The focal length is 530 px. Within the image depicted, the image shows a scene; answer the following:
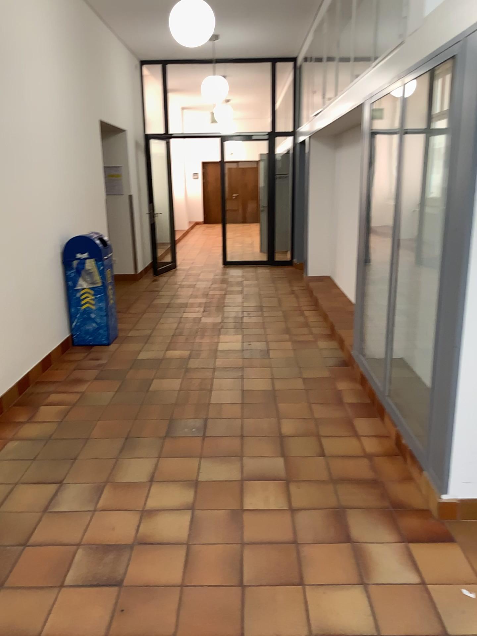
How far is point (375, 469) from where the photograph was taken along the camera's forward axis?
2967 mm

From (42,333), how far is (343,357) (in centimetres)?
261

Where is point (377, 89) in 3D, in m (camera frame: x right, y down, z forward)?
(1.02, -1.62, 3.86)

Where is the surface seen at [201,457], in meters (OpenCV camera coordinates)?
(-0.21, 0.86, 3.11)

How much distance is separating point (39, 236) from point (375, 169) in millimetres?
2761

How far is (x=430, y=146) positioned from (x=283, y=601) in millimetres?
2903

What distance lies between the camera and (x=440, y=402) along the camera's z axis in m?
2.56

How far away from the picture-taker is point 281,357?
15.5ft

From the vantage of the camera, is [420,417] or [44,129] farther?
[44,129]

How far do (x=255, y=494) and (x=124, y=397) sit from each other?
5.06 ft

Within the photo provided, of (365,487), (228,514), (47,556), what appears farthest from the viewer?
(365,487)

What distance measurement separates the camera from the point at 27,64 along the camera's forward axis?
411cm

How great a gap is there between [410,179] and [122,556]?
10.0 feet

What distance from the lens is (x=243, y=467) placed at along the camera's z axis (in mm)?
3004

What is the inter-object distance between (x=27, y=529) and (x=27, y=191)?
2.66 metres

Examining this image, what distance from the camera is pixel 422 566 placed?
222cm

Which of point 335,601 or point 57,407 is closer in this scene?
point 335,601

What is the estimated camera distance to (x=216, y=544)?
2.37 m

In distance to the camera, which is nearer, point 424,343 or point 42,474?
point 42,474

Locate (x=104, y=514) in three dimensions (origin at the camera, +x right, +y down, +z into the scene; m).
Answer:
(-0.65, 1.00, 2.60)

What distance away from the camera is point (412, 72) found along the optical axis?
10.0 ft

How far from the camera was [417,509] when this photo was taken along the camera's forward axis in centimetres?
261

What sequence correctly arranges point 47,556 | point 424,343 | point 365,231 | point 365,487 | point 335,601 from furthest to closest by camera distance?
point 365,231 > point 424,343 > point 365,487 > point 47,556 > point 335,601
